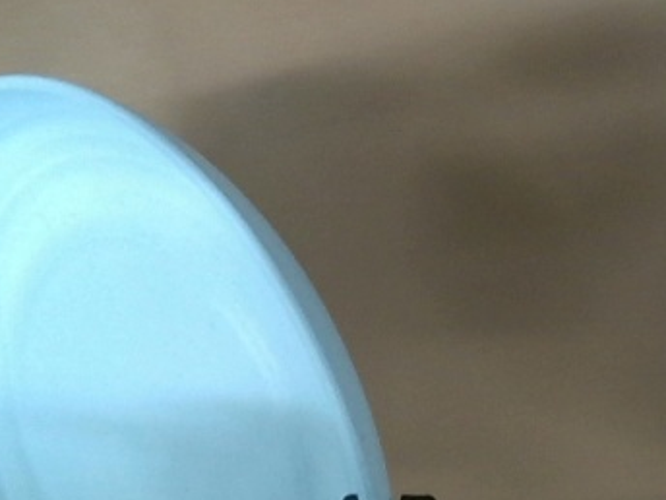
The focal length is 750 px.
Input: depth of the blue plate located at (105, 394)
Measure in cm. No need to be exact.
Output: 23 cm
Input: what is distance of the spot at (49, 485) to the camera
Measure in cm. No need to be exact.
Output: 25 cm
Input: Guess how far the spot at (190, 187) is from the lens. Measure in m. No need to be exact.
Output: 0.19 m
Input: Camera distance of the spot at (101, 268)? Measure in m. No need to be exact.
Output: 0.22 m
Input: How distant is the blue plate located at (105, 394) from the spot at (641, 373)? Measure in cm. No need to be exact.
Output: 23 cm
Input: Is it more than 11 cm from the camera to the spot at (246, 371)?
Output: yes
